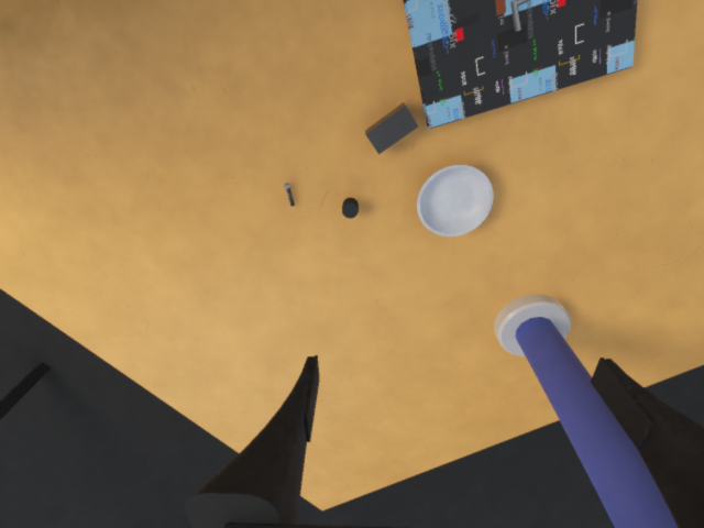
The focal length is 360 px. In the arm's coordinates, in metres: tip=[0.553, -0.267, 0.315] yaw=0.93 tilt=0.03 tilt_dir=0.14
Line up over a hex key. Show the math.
Hex key: at (516, 13)
Going straight down, the gripper lands at: (390, 158)
Gap right in the image ≈ 0.096 m
Gap up in the image ≈ 0.120 m
Image right, in the arm's axes = (cos(yaw), sin(yaw)) = (cos(0.93), sin(0.93)) = (0.598, 0.802)
Image up, in the arm's axes = (-sin(yaw), cos(yaw)) = (-0.802, 0.598)
Move = gap right * image right + gap up * image up = 0.096 * (0.598, 0.802) + 0.120 * (-0.802, 0.598) = (-0.039, 0.149) m
Goal = tip + move = (0.553, -0.267) + (-0.039, 0.149) = (0.514, -0.118) m
Distance to move = sqrt((-0.039)^2 + 0.149^2) = 0.154 m
Lined up already (within 0.02 m)? 0.154 >= 0.02, so no
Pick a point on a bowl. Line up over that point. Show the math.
Bowl: at (454, 200)
Going straight down, the gripper lands at: (390, 158)
Gap right in the image ≈ 0.070 m
Gap up in the image ≈ -0.046 m
Image right, in the arm's axes = (cos(yaw), sin(yaw)) = (cos(0.93), sin(0.93)) = (0.598, 0.802)
Image up, in the arm's axes = (-sin(yaw), cos(yaw)) = (-0.802, 0.598)
Move = gap right * image right + gap up * image up = 0.070 * (0.598, 0.802) + (-0.046) * (-0.802, 0.598) = (0.079, 0.029) m
Goal = tip + move = (0.553, -0.267) + (0.079, 0.029) = (0.632, -0.238) m
Distance to move = sqrt(0.079^2 + 0.029^2) = 0.084 m
Lined up already (within 0.02 m)? 0.084 >= 0.02, so no
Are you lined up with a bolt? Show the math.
Bolt: at (288, 190)
Going straight down, the gripper lands at: (390, 158)
Gap right in the image ≈ -0.109 m
Gap up in the image ≈ -0.031 m
Image right, in the arm's axes = (cos(yaw), sin(yaw)) = (cos(0.93), sin(0.93)) = (0.598, 0.802)
Image up, in the arm's axes = (-sin(yaw), cos(yaw)) = (-0.802, 0.598)
Move = gap right * image right + gap up * image up = -0.109 * (0.598, 0.802) + (-0.031) * (-0.802, 0.598) = (-0.040, -0.106) m
Goal = tip + move = (0.553, -0.267) + (-0.040, -0.106) = (0.513, -0.373) m
Distance to move = sqrt((-0.040)^2 + (-0.106)^2) = 0.113 m
Lined up (within 0.02 m)? 0.113 >= 0.02, so no
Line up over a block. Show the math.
Block: at (391, 128)
Going straight down, the gripper lands at: (390, 158)
Gap right in the image ≈ -0.003 m
Gap up in the image ≈ 0.034 m
Image right, in the arm's axes = (cos(yaw), sin(yaw)) = (cos(0.93), sin(0.93)) = (0.598, 0.802)
Image up, in the arm's axes = (-sin(yaw), cos(yaw)) = (-0.802, 0.598)
Move = gap right * image right + gap up * image up = -0.003 * (0.598, 0.802) + 0.034 * (-0.802, 0.598) = (-0.029, 0.018) m
Goal = tip + move = (0.553, -0.267) + (-0.029, 0.018) = (0.524, -0.249) m
Distance to move = sqrt((-0.029)^2 + 0.018^2) = 0.034 m
Lined up already (within 0.02 m)? 0.034 >= 0.02, so no
